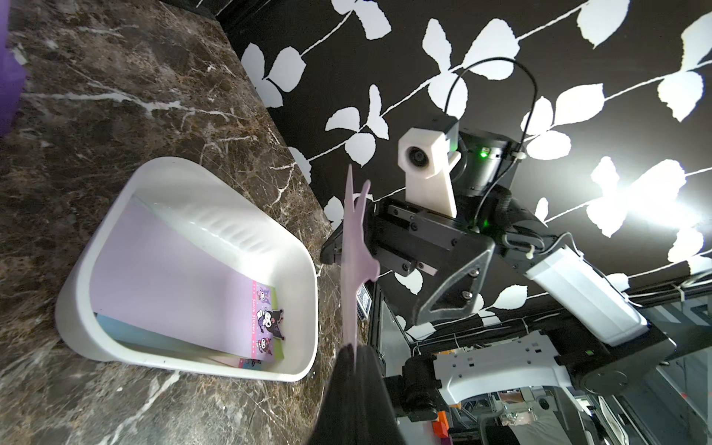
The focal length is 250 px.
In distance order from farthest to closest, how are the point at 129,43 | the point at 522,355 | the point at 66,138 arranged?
the point at 522,355
the point at 129,43
the point at 66,138

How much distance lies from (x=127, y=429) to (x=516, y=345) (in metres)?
0.514

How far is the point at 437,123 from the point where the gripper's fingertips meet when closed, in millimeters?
172

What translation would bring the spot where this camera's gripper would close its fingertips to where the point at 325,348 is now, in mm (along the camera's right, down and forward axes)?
(-44, 168, 346)

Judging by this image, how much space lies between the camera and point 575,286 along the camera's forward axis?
31.1 centimetres

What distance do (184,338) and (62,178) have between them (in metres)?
0.163

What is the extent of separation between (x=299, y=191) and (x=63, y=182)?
0.372 meters

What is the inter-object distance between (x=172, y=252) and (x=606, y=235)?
0.893 meters

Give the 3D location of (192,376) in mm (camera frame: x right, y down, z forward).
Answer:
(-150, 144, 239)

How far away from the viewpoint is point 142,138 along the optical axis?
10.93 inches

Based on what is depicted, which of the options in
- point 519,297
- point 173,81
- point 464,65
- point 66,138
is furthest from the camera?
point 519,297

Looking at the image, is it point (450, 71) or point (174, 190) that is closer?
point (174, 190)

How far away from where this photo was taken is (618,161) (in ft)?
1.792

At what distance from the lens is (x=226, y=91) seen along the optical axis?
445mm

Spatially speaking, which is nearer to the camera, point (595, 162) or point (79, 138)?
point (79, 138)

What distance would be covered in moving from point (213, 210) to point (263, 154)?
215mm

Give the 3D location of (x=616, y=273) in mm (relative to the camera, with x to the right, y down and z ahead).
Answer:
(693, 139, 646)

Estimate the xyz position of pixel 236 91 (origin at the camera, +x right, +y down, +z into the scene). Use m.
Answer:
(-0.214, -0.222, 0.473)

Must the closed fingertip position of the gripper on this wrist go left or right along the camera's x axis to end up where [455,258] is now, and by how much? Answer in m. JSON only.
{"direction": "right", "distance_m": 0.081}

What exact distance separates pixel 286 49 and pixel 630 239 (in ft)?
3.044

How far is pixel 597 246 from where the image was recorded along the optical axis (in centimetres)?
62.8

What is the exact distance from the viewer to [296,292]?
36.2 centimetres

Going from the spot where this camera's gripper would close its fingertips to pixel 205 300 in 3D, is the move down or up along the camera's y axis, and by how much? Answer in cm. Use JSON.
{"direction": "down", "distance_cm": 3.7}

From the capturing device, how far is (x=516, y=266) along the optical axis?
0.979 feet

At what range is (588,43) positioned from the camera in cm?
47.7

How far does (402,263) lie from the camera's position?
0.855ft

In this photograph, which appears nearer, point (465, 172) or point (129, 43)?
point (465, 172)
